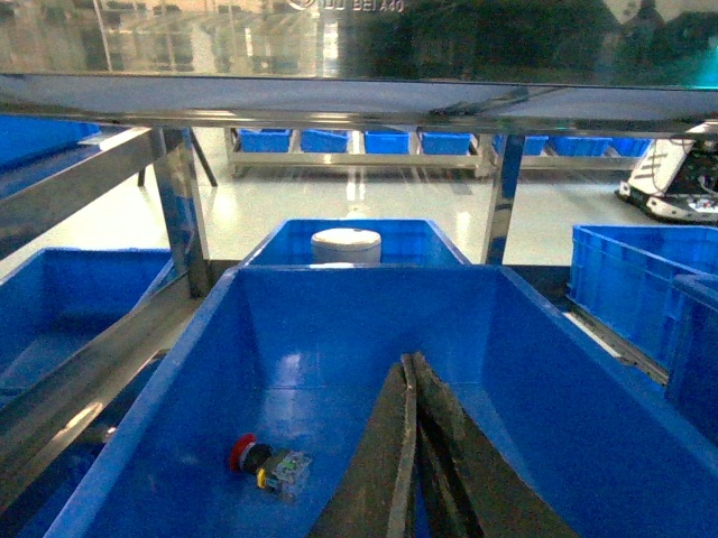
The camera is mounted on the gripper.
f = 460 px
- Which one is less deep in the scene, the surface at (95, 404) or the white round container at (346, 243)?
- the surface at (95, 404)
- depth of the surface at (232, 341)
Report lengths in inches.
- 19.8 inches
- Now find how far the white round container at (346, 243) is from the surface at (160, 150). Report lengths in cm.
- 39.8 centimeters
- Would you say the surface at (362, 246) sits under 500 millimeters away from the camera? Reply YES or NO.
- NO
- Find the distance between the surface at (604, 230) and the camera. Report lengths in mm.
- 1007 millimeters
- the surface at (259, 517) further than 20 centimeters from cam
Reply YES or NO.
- YES
